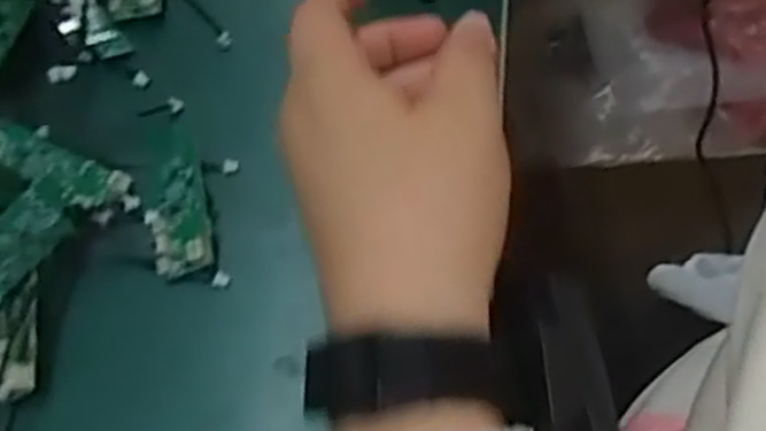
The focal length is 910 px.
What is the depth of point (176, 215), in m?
0.382
